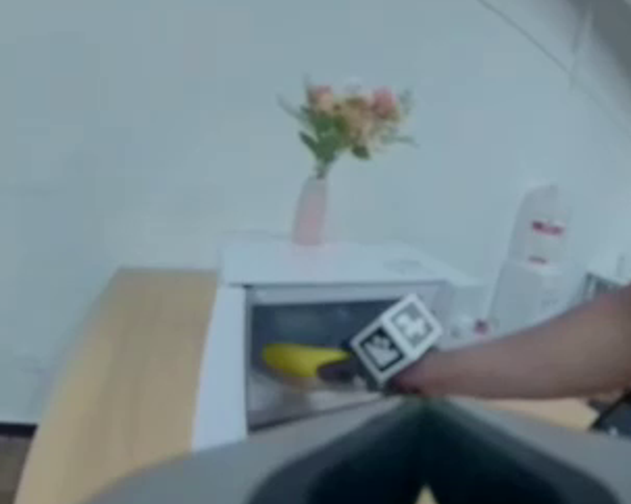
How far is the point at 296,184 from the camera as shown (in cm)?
115.7

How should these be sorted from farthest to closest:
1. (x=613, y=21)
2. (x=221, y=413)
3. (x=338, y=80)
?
(x=613, y=21) > (x=338, y=80) > (x=221, y=413)

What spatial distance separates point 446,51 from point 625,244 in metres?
3.378

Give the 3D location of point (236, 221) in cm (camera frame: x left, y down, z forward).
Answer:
(27.6, -10.3, 112.6)

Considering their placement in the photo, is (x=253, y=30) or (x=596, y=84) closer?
(x=253, y=30)

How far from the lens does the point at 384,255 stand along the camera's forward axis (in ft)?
2.067

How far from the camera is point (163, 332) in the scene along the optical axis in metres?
0.732

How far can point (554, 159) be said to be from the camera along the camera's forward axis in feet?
5.436

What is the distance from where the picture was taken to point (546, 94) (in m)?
1.472

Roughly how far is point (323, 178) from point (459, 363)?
0.406m

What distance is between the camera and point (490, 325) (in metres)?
1.738

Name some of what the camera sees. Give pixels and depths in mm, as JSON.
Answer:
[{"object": "corn", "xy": [296, 361], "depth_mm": 526}]

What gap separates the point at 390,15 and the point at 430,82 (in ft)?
1.100

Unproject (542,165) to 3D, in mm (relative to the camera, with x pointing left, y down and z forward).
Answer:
(-1437, -580, 1627)

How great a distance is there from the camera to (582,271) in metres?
2.247

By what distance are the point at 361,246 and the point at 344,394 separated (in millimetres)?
303

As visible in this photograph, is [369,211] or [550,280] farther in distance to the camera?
[550,280]

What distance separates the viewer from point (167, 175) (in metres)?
1.011
